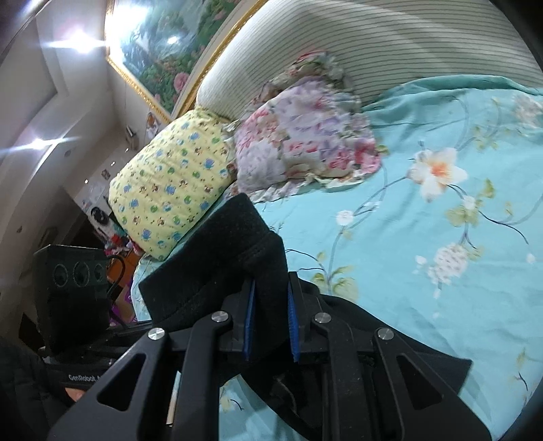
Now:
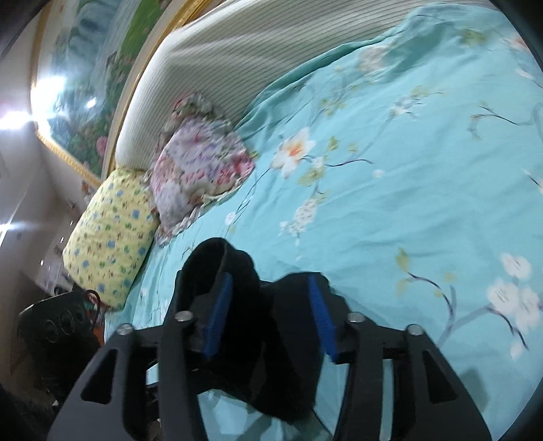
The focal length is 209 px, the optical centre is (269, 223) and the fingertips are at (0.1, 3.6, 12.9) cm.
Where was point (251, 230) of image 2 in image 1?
[377, 248]
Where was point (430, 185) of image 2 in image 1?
out of view
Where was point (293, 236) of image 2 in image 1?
[433, 283]
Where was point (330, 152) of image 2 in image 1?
[484, 198]
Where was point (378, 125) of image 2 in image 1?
[533, 196]
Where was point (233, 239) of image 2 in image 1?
[349, 248]
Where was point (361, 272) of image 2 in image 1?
[491, 358]
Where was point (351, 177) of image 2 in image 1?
[508, 247]
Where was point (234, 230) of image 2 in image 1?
[351, 237]
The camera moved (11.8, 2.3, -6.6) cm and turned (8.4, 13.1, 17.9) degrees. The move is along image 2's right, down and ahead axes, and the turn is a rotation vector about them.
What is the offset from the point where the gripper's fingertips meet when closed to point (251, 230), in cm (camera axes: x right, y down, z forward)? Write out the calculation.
Match in image 1: (377, 248)
Lens distortion: too large to triangulate
Estimated depth ≈ 33.0 cm
Right of the camera = (x - centre x) × depth / focal length = (251 - 269) × 33.0 / 209 = -2.8 cm
Down from the camera = (y - centre y) × depth / focal length = (230 - 223) × 33.0 / 209 = 1.1 cm
From the fingertips = (right, down, depth) - fingertips = (-2.8, 1.1, 33.0) - (0.1, 3.6, 12.9) = (-2.9, -2.5, 20.1) cm
If I closed now, would that point be between the fingertips? no
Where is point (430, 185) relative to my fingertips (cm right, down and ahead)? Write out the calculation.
Match in image 1: out of view, so can't triangulate
Estimated depth ≈ 13.7 cm
Right of the camera ≈ 13.7 cm
Down from the camera ≈ -3.3 cm
From the fingertips = (right, down, depth) - fingertips = (13.7, -3.3, 13.7) - (0.1, 3.6, 12.9) = (13.6, -6.9, 0.8) cm
If I closed now, would that point be between the fingertips? no
